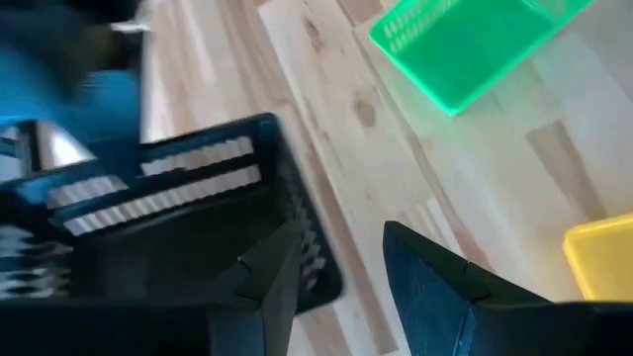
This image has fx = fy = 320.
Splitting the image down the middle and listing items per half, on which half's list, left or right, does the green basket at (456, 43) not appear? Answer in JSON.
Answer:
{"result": "left"}
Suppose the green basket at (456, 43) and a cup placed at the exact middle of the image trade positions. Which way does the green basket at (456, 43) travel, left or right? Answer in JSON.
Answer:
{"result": "left"}
